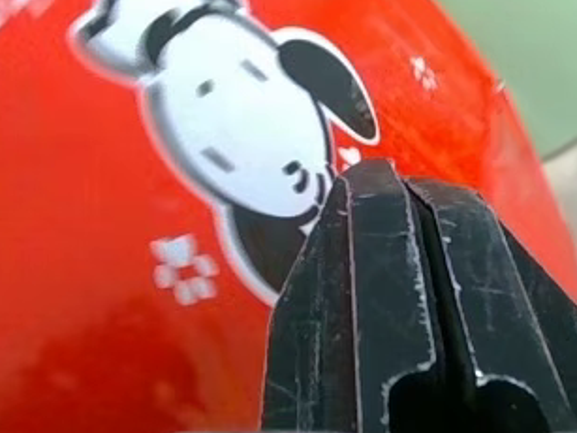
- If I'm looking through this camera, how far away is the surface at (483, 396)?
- Close to 60 mm.
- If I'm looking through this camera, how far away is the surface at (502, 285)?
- Close to 69 mm.
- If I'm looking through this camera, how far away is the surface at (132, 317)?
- Close to 102 mm.
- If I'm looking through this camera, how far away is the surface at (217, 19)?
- Close to 131 mm.
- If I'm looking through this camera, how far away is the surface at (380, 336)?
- Close to 63 mm.
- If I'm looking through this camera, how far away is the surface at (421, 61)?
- Close to 180 mm.
